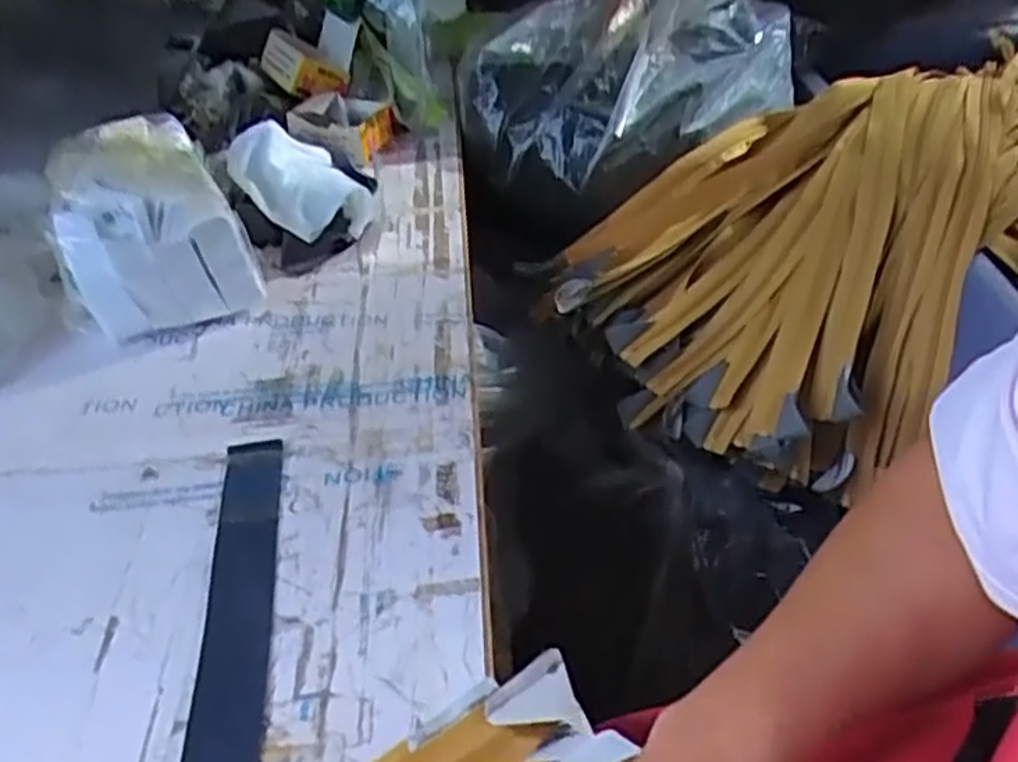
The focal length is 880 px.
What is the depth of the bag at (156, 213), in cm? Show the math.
Edge pixels: (123, 118), (171, 329)
True size ~ 18.1 cm
Size in pixels = sqrt((171 - 123)**2 + (329 - 118)**2) = 216 px
Distance = focal length * true size / size in pixels = 880 * 18.1 / 216 = 73.7 cm
